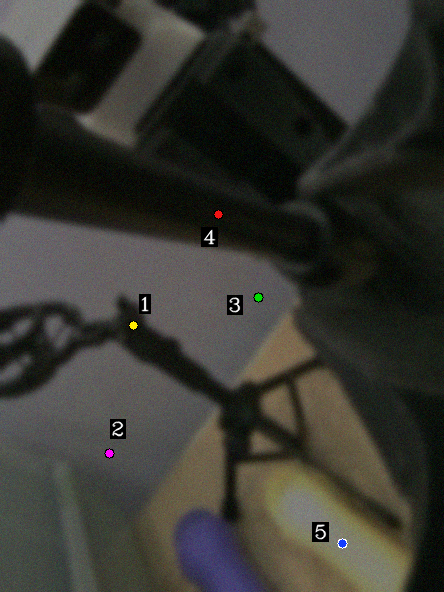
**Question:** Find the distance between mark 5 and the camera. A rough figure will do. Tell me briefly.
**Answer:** About 32 cm.

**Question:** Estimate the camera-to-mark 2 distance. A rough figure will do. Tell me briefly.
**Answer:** Its depth is about 62 cm.

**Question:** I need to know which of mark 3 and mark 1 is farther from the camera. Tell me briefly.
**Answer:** Mark 3, I'd say.

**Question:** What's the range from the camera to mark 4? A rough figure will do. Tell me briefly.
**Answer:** That's 9 cm.

